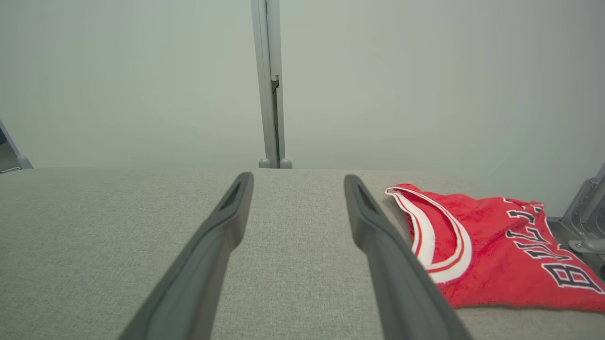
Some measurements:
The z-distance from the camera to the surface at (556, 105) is 58.5 cm.
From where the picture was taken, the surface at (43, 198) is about 37.0 cm away.
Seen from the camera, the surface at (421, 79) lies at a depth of 59.5 cm.
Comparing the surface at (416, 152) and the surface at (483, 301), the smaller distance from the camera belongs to the surface at (483, 301).
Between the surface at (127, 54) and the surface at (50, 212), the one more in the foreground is the surface at (50, 212).
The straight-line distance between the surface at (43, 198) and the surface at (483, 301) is 63.2 cm.
